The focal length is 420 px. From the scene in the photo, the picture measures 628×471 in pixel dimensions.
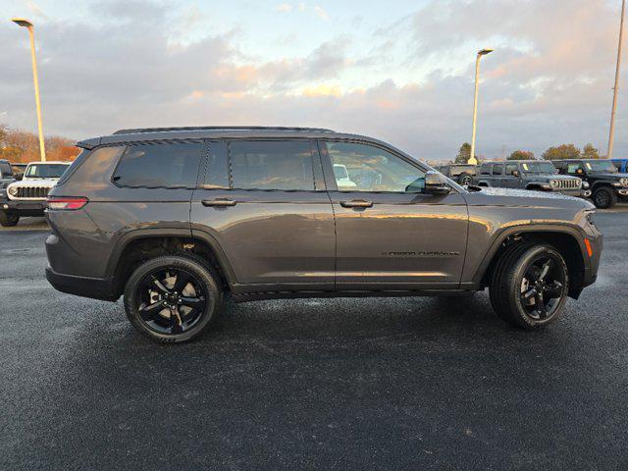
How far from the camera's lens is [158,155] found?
12.1ft

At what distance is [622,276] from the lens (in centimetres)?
606

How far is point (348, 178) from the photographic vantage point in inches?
148

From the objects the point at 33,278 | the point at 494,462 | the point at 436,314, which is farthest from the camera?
the point at 33,278

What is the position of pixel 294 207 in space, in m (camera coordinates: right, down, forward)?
(-0.17, -0.24, 3.61)

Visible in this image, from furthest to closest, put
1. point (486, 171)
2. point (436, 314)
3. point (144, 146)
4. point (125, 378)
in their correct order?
1. point (486, 171)
2. point (436, 314)
3. point (144, 146)
4. point (125, 378)

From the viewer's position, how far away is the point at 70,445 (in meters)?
2.35

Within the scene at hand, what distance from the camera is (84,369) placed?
3275 millimetres

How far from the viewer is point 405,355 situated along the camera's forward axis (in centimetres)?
346

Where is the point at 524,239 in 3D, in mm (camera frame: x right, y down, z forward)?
(2036, 43, 4043)

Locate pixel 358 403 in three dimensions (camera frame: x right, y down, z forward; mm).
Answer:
(295, 1112, 2762)

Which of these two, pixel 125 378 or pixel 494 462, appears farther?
pixel 125 378

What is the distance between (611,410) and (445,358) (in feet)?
3.65

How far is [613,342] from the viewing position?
145 inches

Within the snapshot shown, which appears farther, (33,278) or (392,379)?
(33,278)

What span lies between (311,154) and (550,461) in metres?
2.78

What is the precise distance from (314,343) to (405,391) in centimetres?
102

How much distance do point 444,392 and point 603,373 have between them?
1.30m

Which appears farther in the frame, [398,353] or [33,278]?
[33,278]

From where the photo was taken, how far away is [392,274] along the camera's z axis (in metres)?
3.75

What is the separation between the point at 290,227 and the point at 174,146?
128 cm

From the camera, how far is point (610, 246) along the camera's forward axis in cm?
846

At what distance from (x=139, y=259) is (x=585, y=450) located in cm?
357
